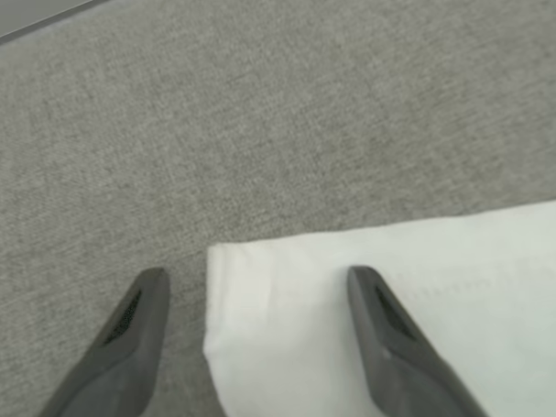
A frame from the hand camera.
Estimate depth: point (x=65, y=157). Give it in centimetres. approximately 11.6cm
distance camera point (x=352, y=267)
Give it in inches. approximately 3.9in
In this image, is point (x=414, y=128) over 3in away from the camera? yes
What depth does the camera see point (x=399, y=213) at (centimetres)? approximately 10.7cm
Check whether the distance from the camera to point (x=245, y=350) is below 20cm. yes
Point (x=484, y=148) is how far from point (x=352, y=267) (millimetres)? approximately 46mm
